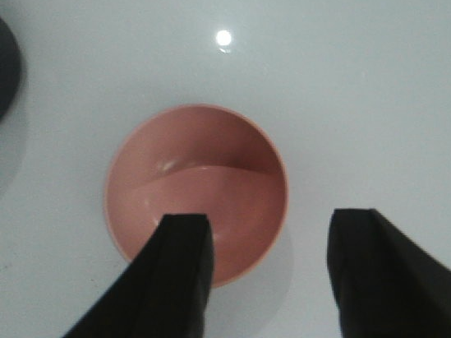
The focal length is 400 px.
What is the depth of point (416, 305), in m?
0.078
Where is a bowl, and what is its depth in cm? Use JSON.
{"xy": [195, 159], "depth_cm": 32.9}
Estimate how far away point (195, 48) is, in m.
0.388
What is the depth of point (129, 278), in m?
0.082
